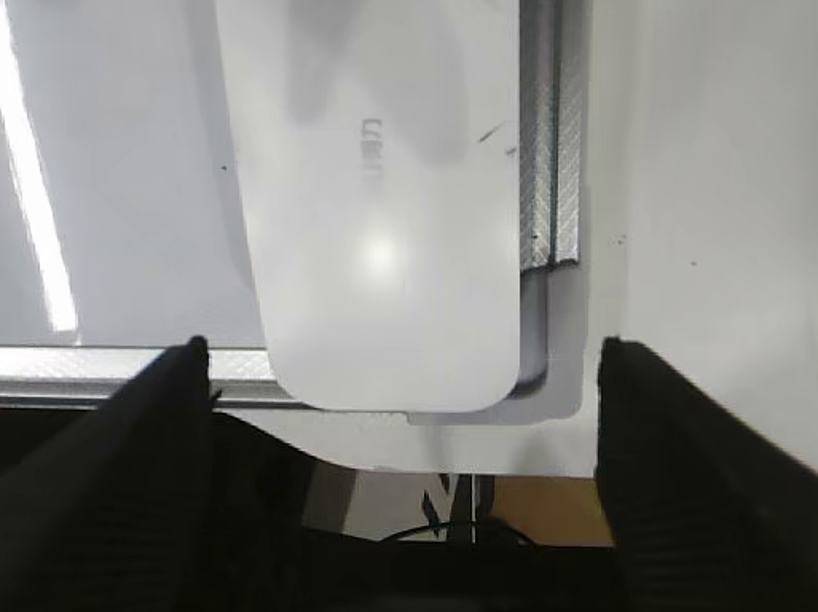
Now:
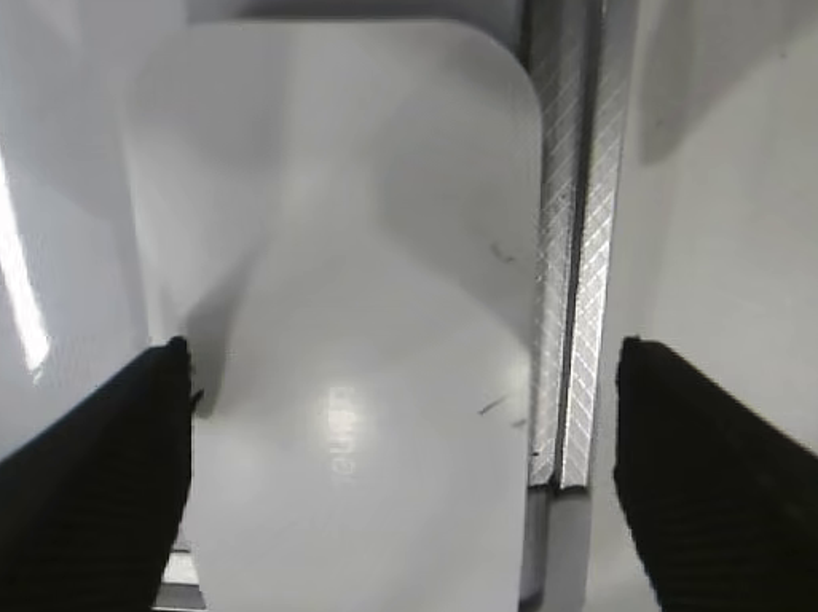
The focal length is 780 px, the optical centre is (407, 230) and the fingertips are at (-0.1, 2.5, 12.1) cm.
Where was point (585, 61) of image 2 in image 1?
out of view
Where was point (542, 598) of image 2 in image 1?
[546, 374]
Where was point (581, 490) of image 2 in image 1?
[573, 262]
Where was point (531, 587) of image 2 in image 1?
[536, 366]
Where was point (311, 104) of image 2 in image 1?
out of view
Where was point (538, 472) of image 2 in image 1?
[536, 253]
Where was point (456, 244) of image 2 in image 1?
out of view
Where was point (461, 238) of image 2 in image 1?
out of view
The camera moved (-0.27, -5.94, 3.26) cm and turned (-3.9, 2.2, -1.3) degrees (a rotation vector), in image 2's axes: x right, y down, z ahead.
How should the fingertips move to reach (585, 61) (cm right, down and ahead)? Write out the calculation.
Match in image 1: out of view, so can't triangulate
Depth by eye ≈ 13.4 cm
Right of the camera = (x − centre x) × depth ÷ focal length = (585 − 407) × 13.4 ÷ 780 = 3.1 cm
Down from the camera = (y − centre y) × depth ÷ focal length = (61 − 230) × 13.4 ÷ 780 = -2.9 cm
From the fingertips = (right, down, depth) − fingertips = (3.1, -2.9, 13.4) − (-0.1, 2.5, 12.1) = (3.2, -5.4, 1.3) cm
Between the fingers? no
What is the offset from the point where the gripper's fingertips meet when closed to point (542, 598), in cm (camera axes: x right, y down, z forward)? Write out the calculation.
Match in image 1: (546, 374)
Lens distortion: small
With the camera's turn undone = (546, 374) rotated by (3.9, -2.2, 1.3) degrees = (511, 322)
Shift in y = 322 − 598 = -276 px
Pixels from centre = 322 − 230 = 92 px
Depth = (focal length × move down − pixels from centre × move ahead) ÷ shift = (780 × (-5.94) − 92 × 3.26) ÷ (-276) = (-4633.2 − 299.92) ÷ (-276) = -4933.12 ÷ (-276) = 17.9 cm
Right of the camera = (x − centre x) × depth ÷ focal length = (542 − 407) × 17.9 ÷ 780 = 3.1 cm
Down from the camera = (y − centre y) × depth ÷ focal length = (598 − 230) × 17.9 ÷ 780 = 8.4 cm
From the fingertips = (right, down, depth) − fingertips = (3.1, 8.4, 17.9) − (-0.1, 2.5, 12.1) = (3.2, 5.9, 5.8) cm
Between the fingers? no
